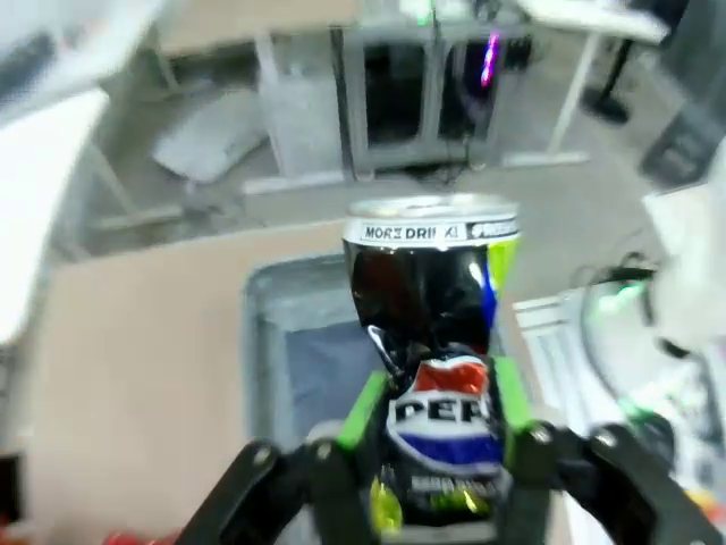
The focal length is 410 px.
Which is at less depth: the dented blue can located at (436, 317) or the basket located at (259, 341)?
The dented blue can.

